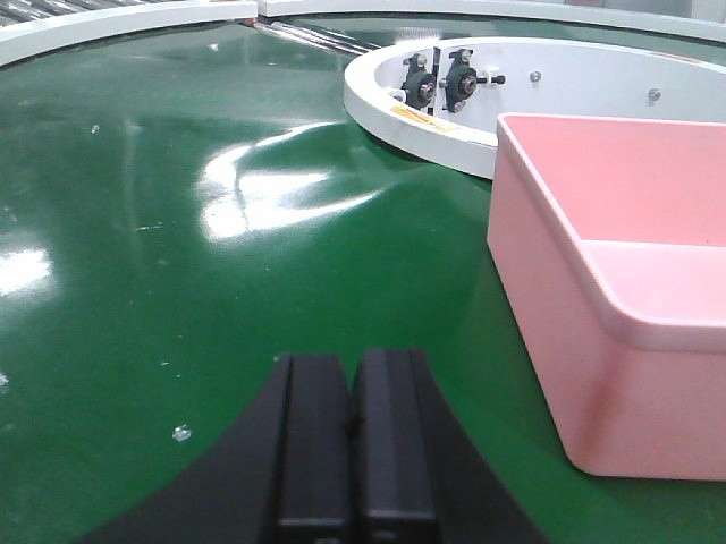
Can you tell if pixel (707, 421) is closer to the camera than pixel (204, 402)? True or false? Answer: true
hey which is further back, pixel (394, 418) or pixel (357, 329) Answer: pixel (357, 329)
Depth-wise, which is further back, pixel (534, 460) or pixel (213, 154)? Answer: pixel (213, 154)
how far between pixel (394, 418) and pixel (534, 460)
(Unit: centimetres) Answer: roughly 21.2 cm
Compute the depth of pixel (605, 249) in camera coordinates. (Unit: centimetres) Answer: roughly 43.9 cm
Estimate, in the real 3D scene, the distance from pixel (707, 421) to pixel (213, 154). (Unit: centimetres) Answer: roughly 48.6 cm
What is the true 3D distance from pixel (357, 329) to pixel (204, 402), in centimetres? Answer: roughly 10.4 cm
